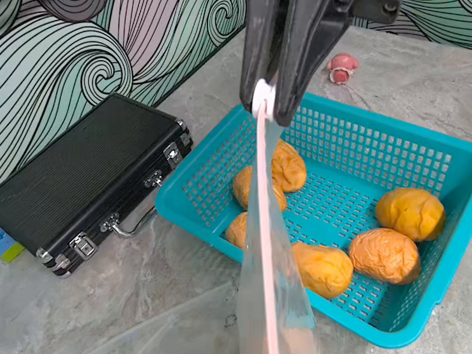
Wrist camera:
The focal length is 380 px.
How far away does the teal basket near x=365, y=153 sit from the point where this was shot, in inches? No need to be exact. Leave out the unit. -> 21
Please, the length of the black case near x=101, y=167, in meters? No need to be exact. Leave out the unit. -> 0.29
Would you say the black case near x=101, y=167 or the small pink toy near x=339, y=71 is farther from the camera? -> small pink toy
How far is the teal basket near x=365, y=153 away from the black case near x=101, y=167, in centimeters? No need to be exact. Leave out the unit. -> 42
